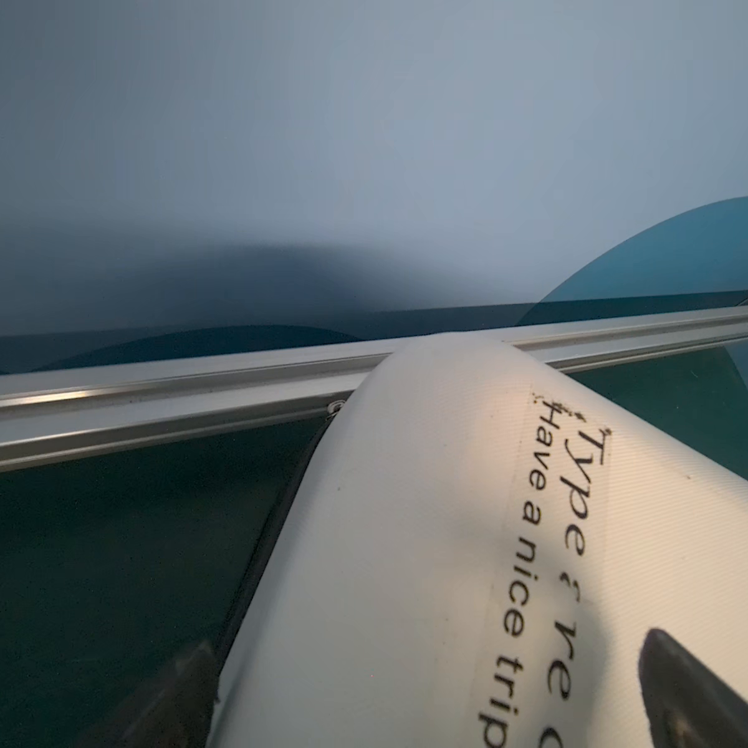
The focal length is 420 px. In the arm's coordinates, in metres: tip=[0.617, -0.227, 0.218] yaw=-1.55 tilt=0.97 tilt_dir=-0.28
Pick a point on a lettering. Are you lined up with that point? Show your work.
Lettering: pixel (515, 563)
Going straight down, the gripper lands at: (424, 638)
Offset right in the picture ≈ 0.021 m
Offset up in the picture ≈ 0.015 m
Picture right, in the arm's axes = (cos(yaw), sin(yaw)) = (cos(-1.55), sin(-1.55)) = (0.021, -1.000)
Picture up, in the arm's axes = (-sin(yaw), cos(yaw)) = (1.000, 0.021)
Move = offset right · picture right + offset up · picture up = 0.021 · (0.021, -1.000) + 0.015 · (1.000, 0.021) = (0.015, -0.021) m
Goal = tip + move = (0.617, -0.227) + (0.015, -0.021) = (0.632, -0.248) m
Distance to move = √(0.015² + (-0.021)²) = 0.026 m
Lined up (within 0.02 m)? 0.026 ≥ 0.02, so no
